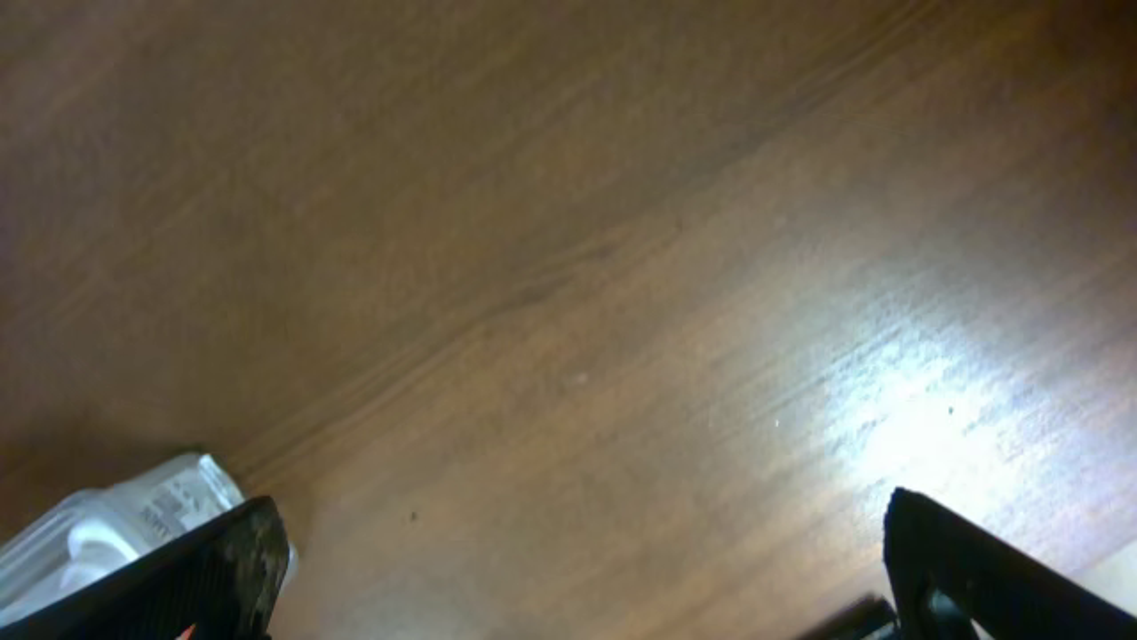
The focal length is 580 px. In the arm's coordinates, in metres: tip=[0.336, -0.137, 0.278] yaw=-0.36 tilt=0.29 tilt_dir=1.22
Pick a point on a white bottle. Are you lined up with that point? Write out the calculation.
White bottle: at (109, 525)
Where the gripper would land: (567, 309)
Offset right in the picture ~ -0.241 m
Offset up in the picture ~ -0.106 m
Picture right, in the arm's axes = (cos(yaw), sin(yaw)) = (cos(-0.36), sin(-0.36)) = (0.936, -0.352)
Picture up, in the arm's axes = (-sin(yaw), cos(yaw)) = (0.352, 0.936)
Move = offset right * picture right + offset up * picture up = -0.241 * (0.936, -0.352) + (-0.106) * (0.352, 0.936) = (-0.263, -0.014) m
Target = tip + move = (0.336, -0.137) + (-0.263, -0.014) = (0.073, -0.151) m
Distance to move = sqrt((-0.263)**2 + (-0.014)**2) = 0.263 m
Lined up (within 0.02 m)? 0.263 >= 0.02, so no
